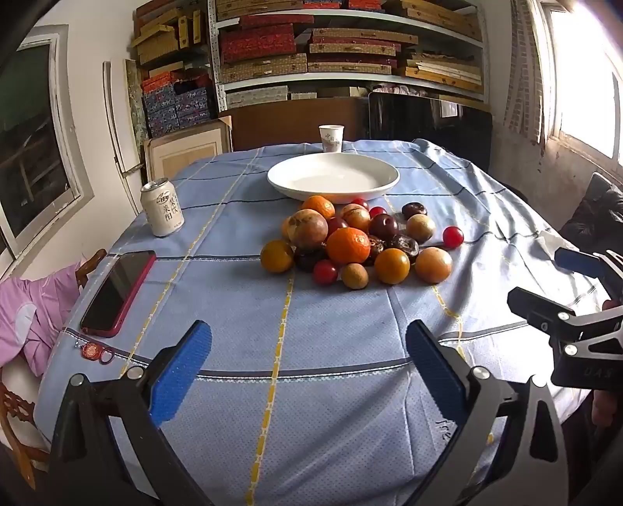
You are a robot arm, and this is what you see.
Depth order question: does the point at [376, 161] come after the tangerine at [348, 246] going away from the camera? Yes.
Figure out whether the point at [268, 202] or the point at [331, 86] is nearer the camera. The point at [268, 202].
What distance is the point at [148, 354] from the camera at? Approximately 185 mm.
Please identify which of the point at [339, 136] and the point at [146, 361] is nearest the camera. The point at [146, 361].
